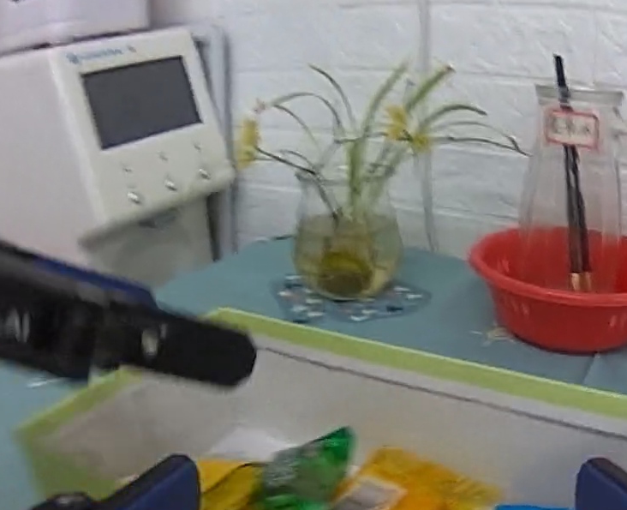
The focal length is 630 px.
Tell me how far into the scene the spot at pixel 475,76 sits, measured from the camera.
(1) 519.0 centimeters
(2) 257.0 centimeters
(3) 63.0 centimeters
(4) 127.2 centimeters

(3)

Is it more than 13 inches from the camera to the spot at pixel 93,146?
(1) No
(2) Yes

(2)

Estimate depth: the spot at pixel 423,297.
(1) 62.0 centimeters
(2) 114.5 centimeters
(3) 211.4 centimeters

(1)

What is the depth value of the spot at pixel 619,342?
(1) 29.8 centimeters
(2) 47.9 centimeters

(2)

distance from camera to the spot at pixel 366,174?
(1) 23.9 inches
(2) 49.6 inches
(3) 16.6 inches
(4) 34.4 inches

(1)

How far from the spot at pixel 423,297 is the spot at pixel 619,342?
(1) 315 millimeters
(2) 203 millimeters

(2)

